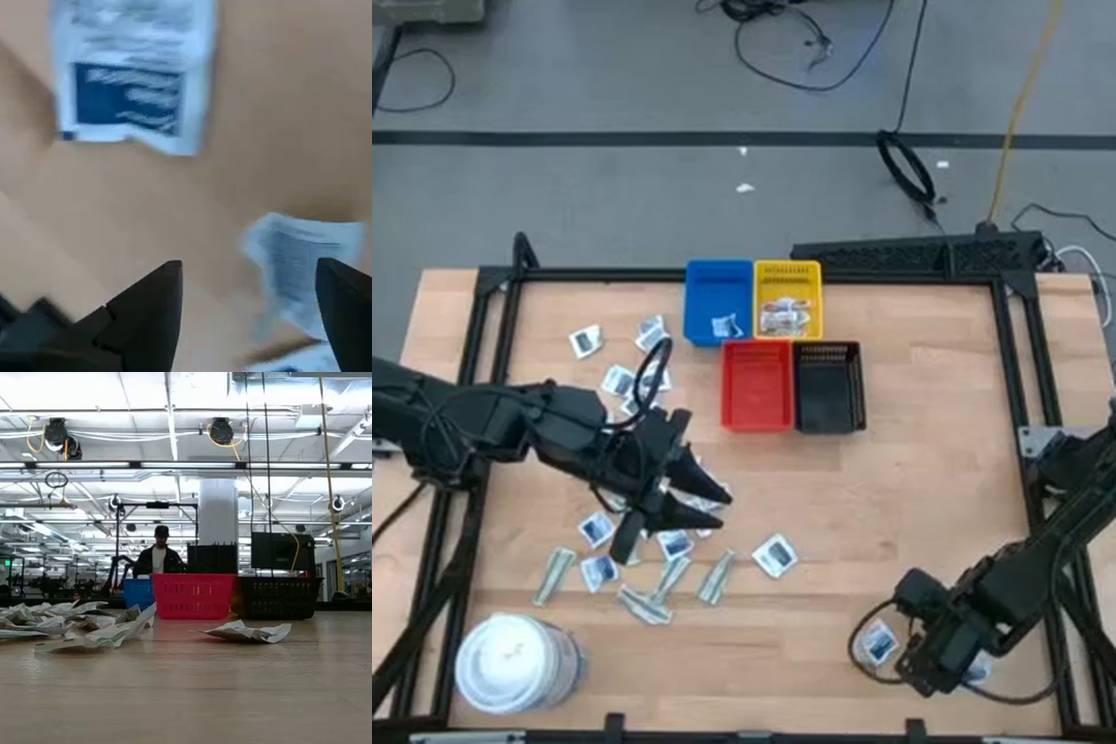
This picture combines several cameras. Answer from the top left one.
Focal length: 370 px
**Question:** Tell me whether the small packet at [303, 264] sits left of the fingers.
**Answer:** no

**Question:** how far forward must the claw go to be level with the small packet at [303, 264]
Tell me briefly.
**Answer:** Roughly 1.2cm ahead of the tips.

